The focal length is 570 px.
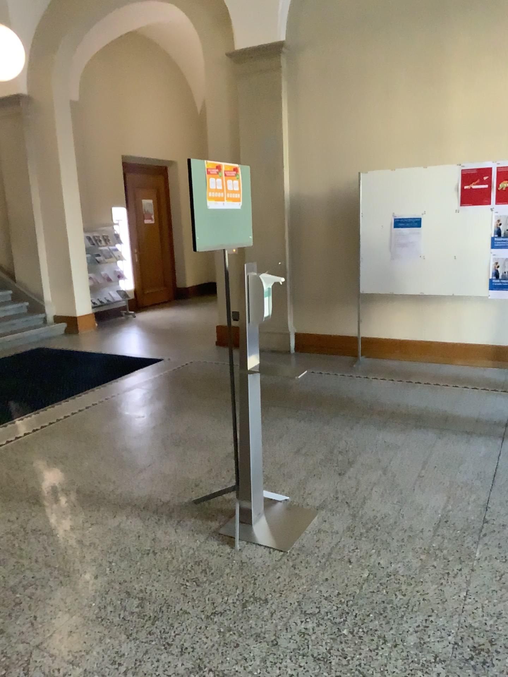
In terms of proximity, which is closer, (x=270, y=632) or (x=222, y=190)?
(x=270, y=632)

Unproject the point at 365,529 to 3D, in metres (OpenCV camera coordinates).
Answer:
(0.56, 0.98, 2.80)

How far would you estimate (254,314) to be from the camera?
2.64 metres

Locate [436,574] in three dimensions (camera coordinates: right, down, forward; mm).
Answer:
(795, 1051, 2445)

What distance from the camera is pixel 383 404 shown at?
4.57 m

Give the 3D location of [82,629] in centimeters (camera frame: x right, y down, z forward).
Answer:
(-66, 116, 219)

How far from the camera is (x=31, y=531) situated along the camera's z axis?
289 cm

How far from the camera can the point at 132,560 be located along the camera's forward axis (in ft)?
8.57

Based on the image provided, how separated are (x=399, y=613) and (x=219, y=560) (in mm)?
823

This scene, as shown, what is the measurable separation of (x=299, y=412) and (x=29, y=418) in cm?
216

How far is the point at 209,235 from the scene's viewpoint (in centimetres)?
272

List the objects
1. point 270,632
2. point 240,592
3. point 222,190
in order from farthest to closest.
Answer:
point 222,190 > point 240,592 > point 270,632

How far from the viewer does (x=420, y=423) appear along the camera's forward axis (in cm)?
416

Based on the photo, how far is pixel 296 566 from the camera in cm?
253

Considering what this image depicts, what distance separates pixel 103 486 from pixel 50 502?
31cm

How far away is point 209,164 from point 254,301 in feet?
2.24

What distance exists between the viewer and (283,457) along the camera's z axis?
363 centimetres

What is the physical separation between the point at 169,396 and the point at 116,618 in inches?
110

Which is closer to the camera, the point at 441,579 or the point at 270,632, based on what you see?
the point at 270,632

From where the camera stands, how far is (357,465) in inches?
138

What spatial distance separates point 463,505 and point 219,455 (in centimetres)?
155

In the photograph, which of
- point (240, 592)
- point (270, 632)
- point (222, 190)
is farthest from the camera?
point (222, 190)
